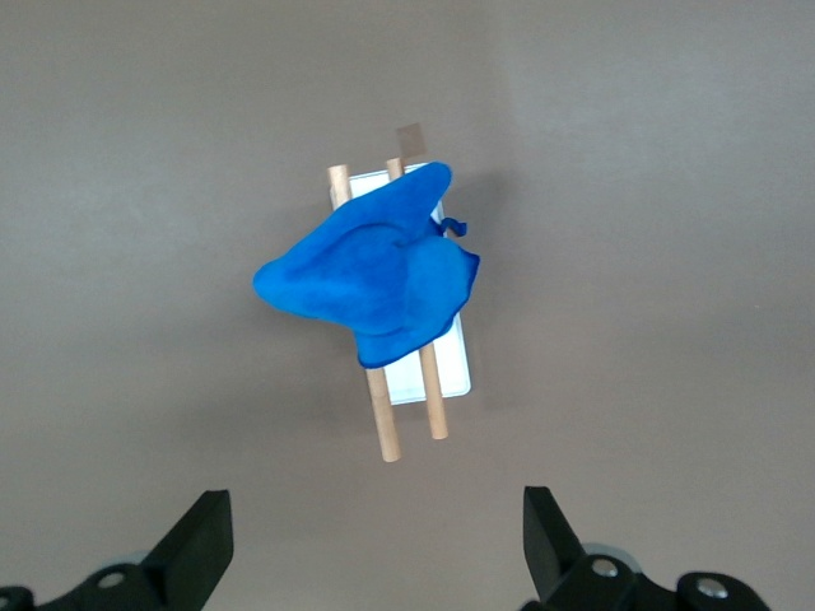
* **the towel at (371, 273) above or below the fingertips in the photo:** above
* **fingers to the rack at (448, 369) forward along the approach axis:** 0.353 m
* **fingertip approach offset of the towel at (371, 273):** 0.191 m
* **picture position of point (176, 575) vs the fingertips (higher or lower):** lower
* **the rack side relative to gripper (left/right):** right
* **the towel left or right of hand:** left
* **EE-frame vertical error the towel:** 0.073 m up
